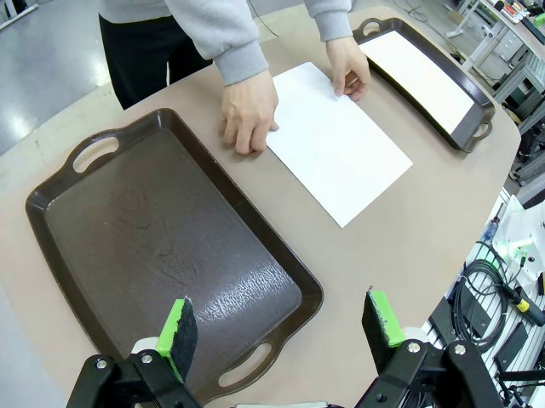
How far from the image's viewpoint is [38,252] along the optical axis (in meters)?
0.366

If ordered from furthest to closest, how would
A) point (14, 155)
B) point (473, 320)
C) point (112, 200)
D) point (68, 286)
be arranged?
point (14, 155)
point (473, 320)
point (112, 200)
point (68, 286)

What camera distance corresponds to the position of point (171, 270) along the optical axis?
395 mm

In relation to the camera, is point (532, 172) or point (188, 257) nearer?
point (188, 257)

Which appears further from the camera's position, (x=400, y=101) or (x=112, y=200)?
(x=400, y=101)

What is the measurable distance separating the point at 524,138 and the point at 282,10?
2148 millimetres

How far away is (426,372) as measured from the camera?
3.31 inches

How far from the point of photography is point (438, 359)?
8.6 centimetres

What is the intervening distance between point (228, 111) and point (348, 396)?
45.6 centimetres

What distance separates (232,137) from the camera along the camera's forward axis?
46.4cm

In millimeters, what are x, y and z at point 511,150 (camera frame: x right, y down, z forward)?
(656, -150, 644)

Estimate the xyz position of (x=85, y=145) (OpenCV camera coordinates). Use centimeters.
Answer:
(-28.9, -9.3, 41.4)

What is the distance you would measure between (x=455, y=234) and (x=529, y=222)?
0.372 m

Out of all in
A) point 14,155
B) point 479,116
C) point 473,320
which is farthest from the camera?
point 14,155

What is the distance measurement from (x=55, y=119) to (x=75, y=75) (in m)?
0.363

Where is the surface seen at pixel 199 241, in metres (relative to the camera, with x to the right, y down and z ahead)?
(-0.098, 0.051, 0.416)

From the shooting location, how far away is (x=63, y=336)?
0.333 meters

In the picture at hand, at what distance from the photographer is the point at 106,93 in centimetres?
155.6

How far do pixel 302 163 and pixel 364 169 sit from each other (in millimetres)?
112

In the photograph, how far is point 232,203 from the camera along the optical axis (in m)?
0.441

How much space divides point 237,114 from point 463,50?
3347 millimetres

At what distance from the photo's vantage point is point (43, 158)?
133.9 cm

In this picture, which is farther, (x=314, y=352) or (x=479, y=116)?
(x=479, y=116)
